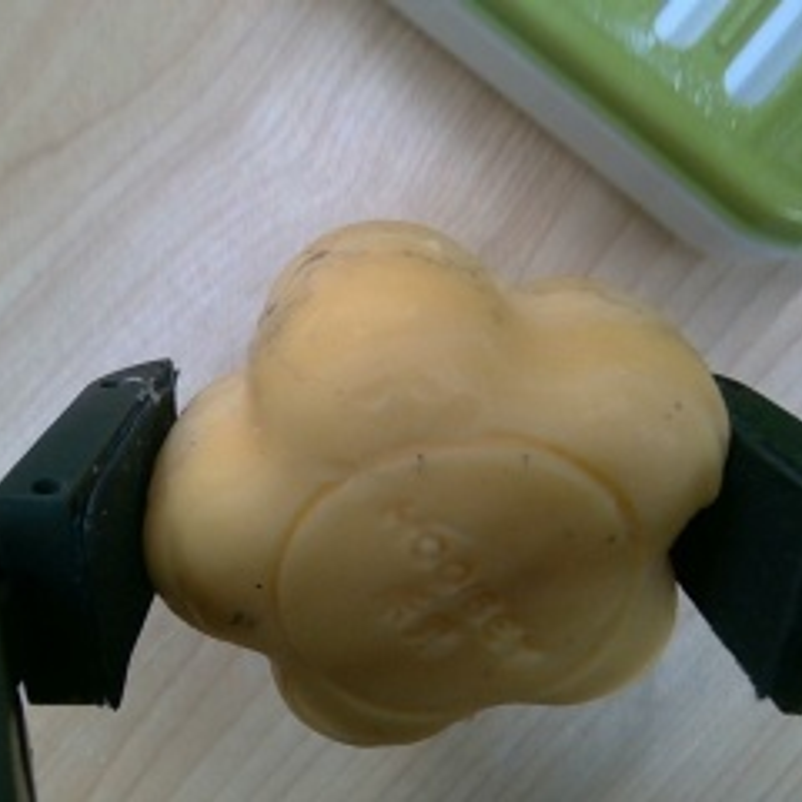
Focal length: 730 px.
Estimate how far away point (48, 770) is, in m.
0.17
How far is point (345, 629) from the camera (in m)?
0.07
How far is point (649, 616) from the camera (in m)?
0.07
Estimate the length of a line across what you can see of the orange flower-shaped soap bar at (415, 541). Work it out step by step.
True span ~ 4.6 cm
Endpoints: (350, 739), (500, 289)
Span in the image = sqrt((500 - 350)**2 + (739 - 289)**2) = 474 px
